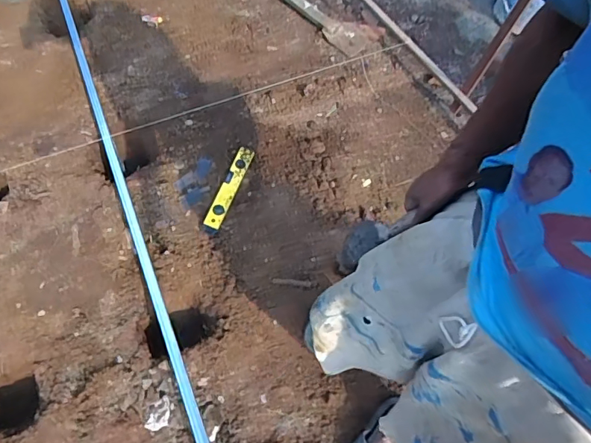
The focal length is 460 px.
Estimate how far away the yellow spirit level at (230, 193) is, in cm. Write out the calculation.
Edge pixels: (249, 148), (209, 230)
Real size ~ 29.1 cm
Apparent size = sqrt((249 - 209)**2 + (230 - 148)**2) = 91 px
Depth = focal length * real size / apparent size = 460 * 29.1 / 91 = 147.1 cm
